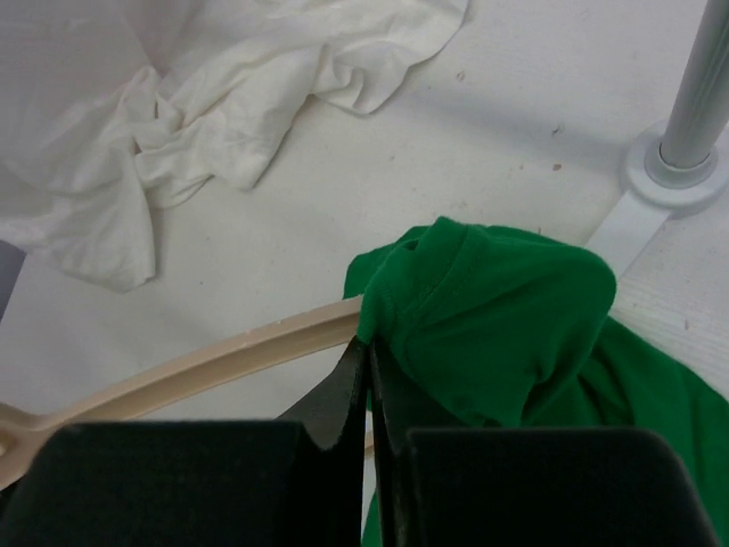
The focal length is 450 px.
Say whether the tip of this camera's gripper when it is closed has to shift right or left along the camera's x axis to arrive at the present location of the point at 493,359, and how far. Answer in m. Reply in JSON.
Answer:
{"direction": "right", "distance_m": 0.045}

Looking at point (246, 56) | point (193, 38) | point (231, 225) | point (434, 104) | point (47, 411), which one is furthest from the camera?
point (47, 411)

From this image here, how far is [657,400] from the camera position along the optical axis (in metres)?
0.25

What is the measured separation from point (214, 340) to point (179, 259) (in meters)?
0.10

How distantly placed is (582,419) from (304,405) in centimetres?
22.4

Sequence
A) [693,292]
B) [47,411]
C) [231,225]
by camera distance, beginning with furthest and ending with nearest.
[47,411] → [231,225] → [693,292]

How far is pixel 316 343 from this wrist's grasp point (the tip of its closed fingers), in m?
0.02

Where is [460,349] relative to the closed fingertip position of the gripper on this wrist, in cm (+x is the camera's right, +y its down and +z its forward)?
(3.2, 0.6, 0.7)

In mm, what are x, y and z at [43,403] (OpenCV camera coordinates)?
(-393, 147, 528)

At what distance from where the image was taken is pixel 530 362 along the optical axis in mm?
167

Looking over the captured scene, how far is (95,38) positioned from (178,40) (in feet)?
0.31

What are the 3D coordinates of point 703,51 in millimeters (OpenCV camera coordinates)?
(119, -83, 160)

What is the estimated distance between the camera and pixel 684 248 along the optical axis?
27.9 centimetres

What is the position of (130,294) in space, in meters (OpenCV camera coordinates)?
(-0.265, 0.015, 0.486)

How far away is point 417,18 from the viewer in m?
0.37

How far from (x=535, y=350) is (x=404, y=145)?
0.25 metres

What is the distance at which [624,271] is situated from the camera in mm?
280

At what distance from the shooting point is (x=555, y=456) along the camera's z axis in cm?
3.2

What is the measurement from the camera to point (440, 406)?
0.09m

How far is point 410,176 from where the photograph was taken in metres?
0.36

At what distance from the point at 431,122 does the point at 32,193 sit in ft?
1.22

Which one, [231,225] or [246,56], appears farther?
[231,225]

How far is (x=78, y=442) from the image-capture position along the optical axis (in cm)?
3.3

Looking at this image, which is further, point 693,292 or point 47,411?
point 47,411

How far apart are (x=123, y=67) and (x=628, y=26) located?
17.82 inches

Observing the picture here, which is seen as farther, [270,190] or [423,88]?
[270,190]

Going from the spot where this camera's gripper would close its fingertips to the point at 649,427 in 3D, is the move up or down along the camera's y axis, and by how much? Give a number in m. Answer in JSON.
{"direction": "down", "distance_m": 0.064}
